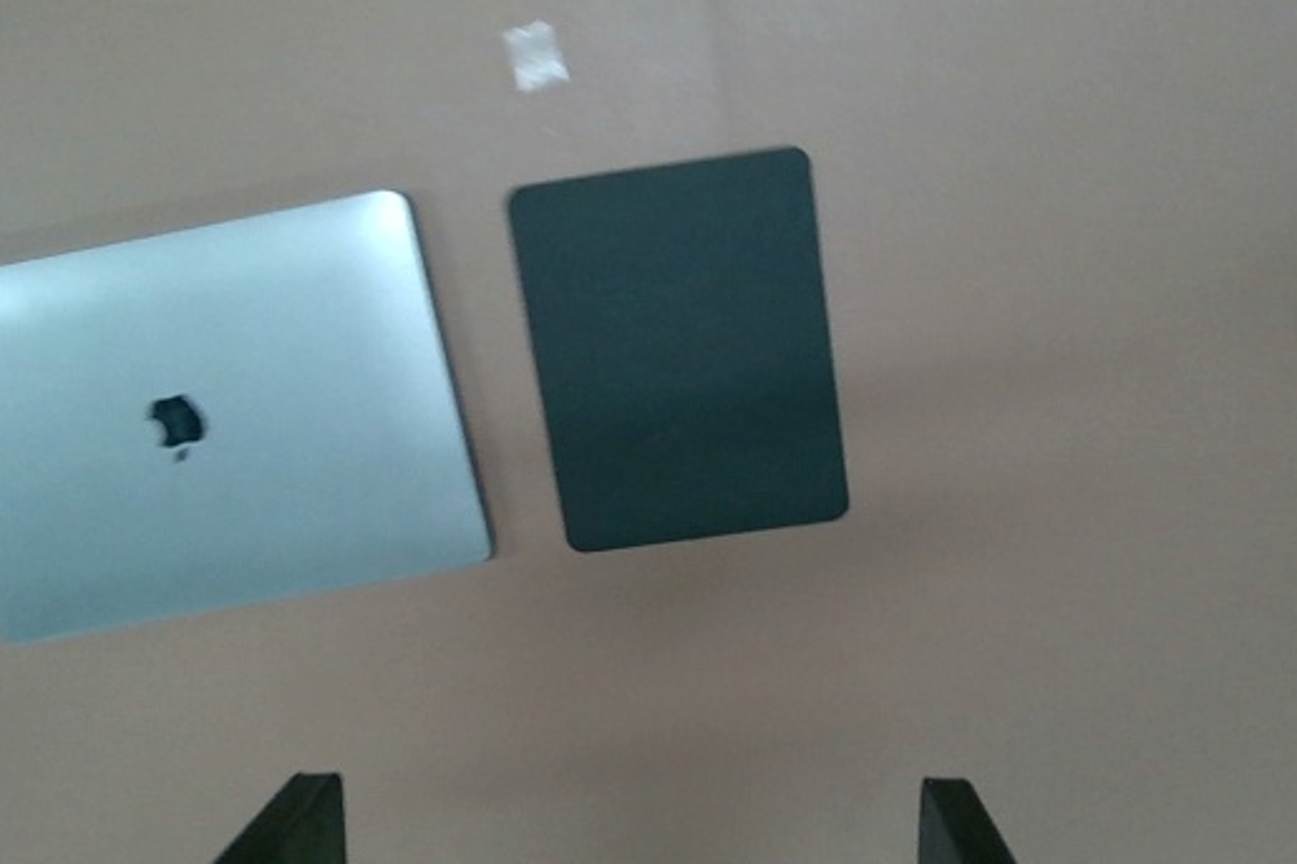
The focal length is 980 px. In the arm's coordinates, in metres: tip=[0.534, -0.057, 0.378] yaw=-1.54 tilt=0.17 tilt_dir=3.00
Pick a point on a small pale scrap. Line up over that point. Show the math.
Small pale scrap: pixel (532, 44)
Where the gripper would land: (696, 364)
Offset right in the picture ≈ -0.081 m
Offset up in the picture ≈ 0.168 m
Picture right, in the arm's axes = (cos(yaw), sin(yaw)) = (cos(-1.54), sin(-1.54)) = (0.031, -1.000)
Picture up, in the arm's axes = (-sin(yaw), cos(yaw)) = (1.000, 0.031)
Move = offset right × picture right + offset up × picture up = -0.081 × (0.031, -1.000) + 0.168 × (1.000, 0.031) = (0.165, 0.086) m
Goal = tip + move = (0.534, -0.057) + (0.165, 0.086) = (0.699, 0.029) m
Distance to move = √(0.165² + 0.086²) = 0.186 m
Lined up already (within 0.02 m)? 0.186 ≥ 0.02, so no
